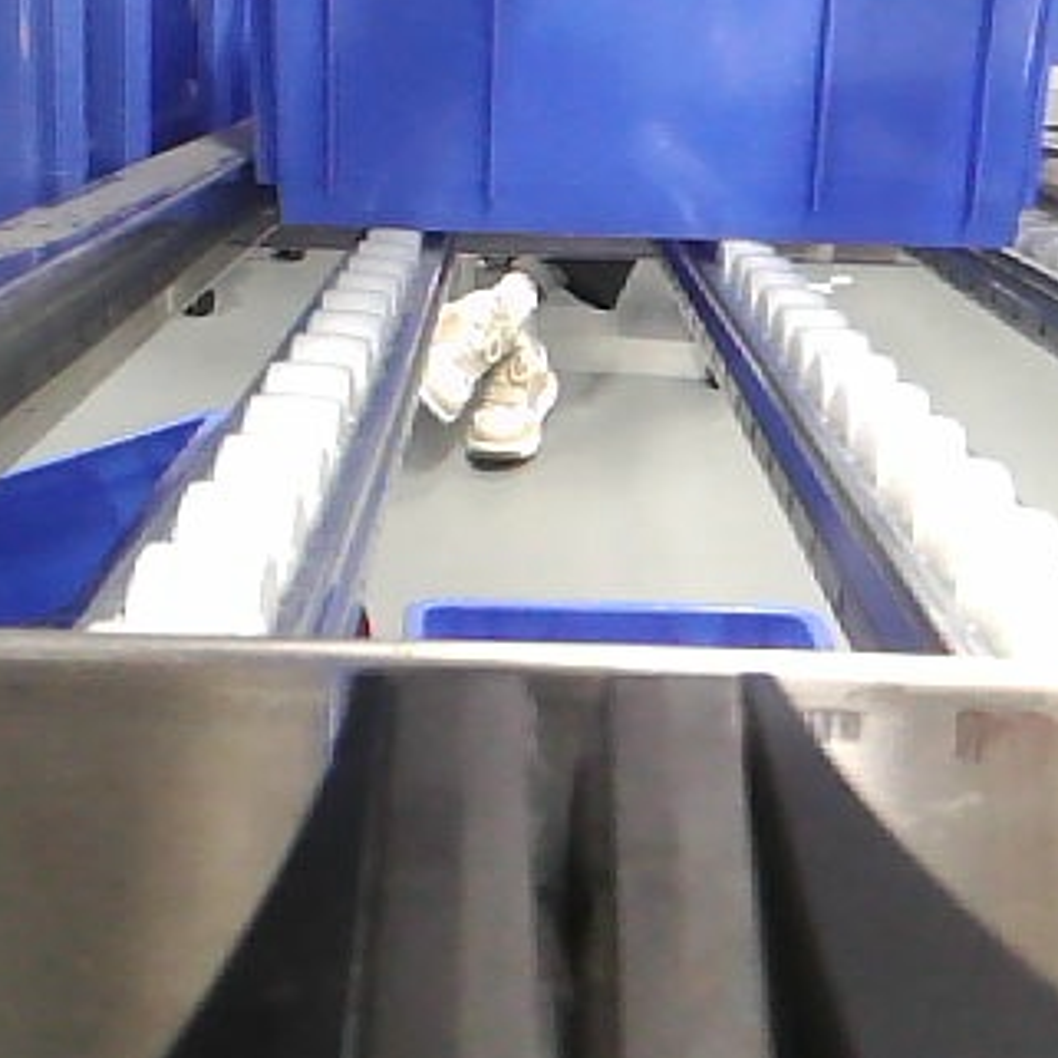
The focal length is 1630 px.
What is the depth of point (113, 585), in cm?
28.8
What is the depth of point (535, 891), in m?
0.088
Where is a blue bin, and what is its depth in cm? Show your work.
Pixel: (601, 18)
Opposite edges: (256, 1), (1043, 38)
Size in the image = √((1043 - 256)² + (38 - 1)²) = 788 px
True size ≈ 32.1 cm
Distance = focal length · true size / size in the image = 1630 · 32.1 / 788 = 66.4 cm
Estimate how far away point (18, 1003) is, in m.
0.194
